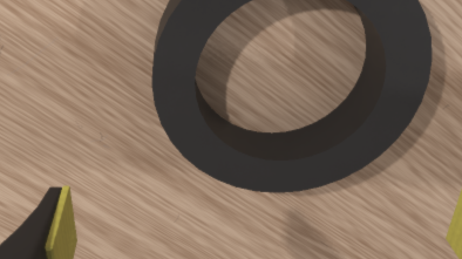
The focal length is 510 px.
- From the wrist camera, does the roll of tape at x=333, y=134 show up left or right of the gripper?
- Right, I think.
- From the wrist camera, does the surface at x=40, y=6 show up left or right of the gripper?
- Left, I think.
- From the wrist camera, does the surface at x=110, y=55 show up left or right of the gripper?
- Left, I think.
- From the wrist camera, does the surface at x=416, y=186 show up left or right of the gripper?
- Right, I think.
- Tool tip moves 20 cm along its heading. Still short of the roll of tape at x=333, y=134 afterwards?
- Nope.
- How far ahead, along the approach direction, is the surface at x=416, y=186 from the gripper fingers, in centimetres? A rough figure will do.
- About 12 cm along the axis.
